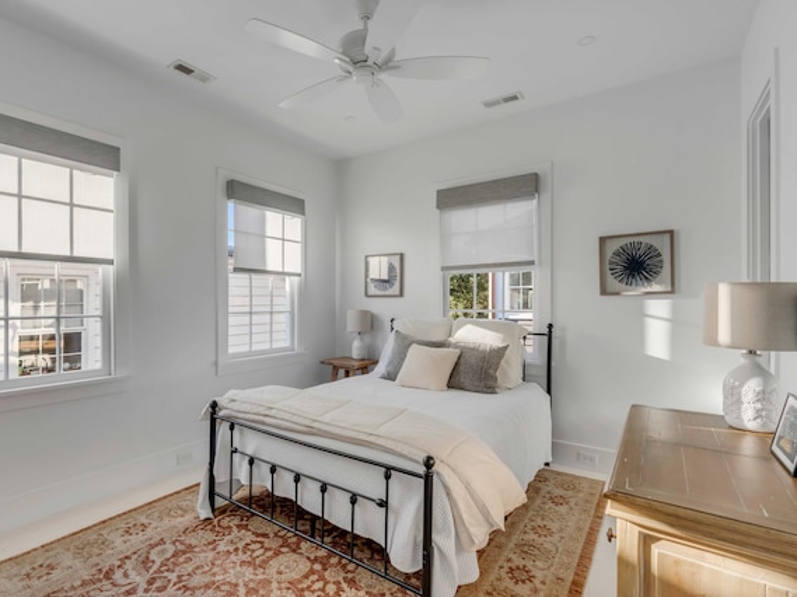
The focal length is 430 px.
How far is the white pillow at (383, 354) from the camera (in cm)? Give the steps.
Edges: (394, 331), (374, 375)
Actual span: about 40.8 cm
Span in pixels = sqrt((394 - 374)^2 + (375 - 331)^2) = 48 px
Depth = focal length * actual span / span in pixels = 430 * 40.8 / 48 = 365.5 cm
